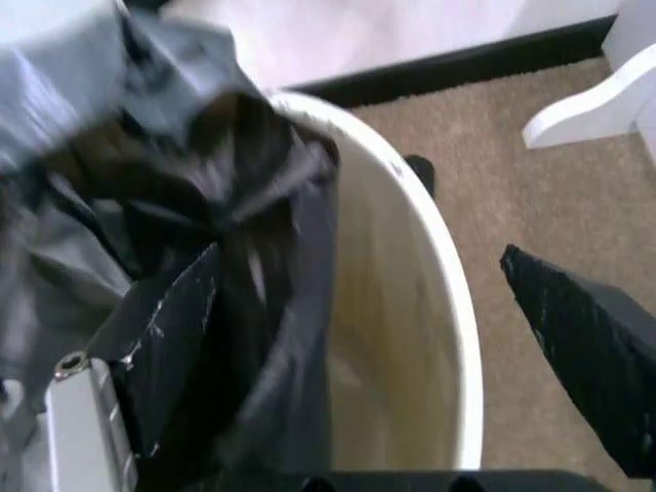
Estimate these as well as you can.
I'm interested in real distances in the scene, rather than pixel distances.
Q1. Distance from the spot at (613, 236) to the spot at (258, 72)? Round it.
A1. The straight-line distance between the spot at (258, 72) and the spot at (613, 236) is 52 centimeters.

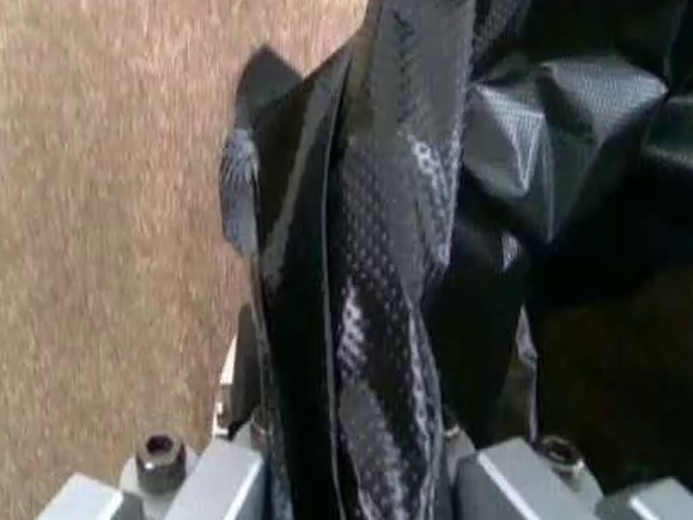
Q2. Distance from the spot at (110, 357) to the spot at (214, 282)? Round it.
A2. The straight-line distance between the spot at (214, 282) and the spot at (110, 357) is 7 centimeters.

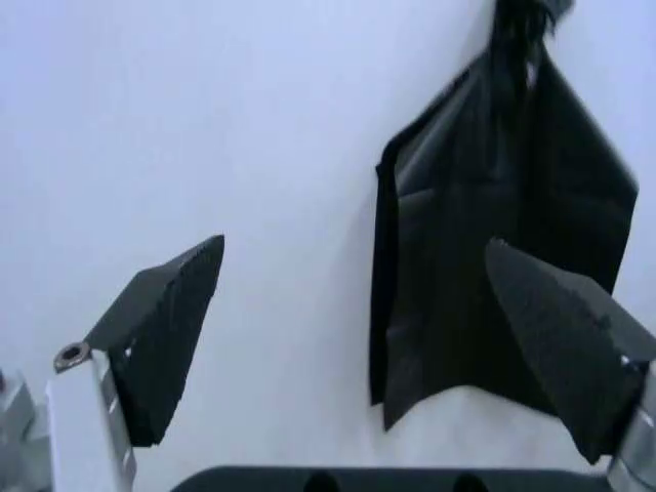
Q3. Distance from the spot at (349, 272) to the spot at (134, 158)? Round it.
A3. The straight-line distance between the spot at (134, 158) and the spot at (349, 272) is 27 centimeters.

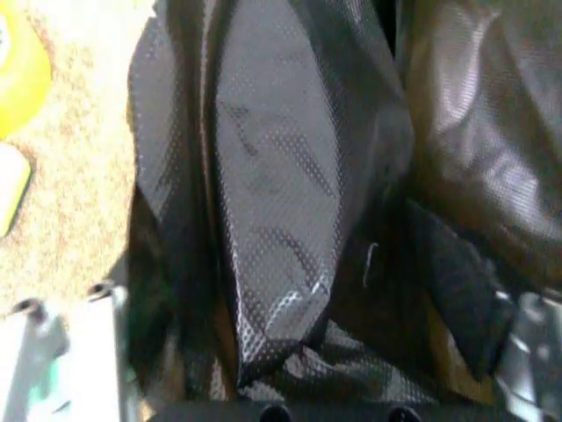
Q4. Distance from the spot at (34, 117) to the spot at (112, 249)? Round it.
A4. The straight-line distance between the spot at (112, 249) and the spot at (34, 117) is 15 centimeters.

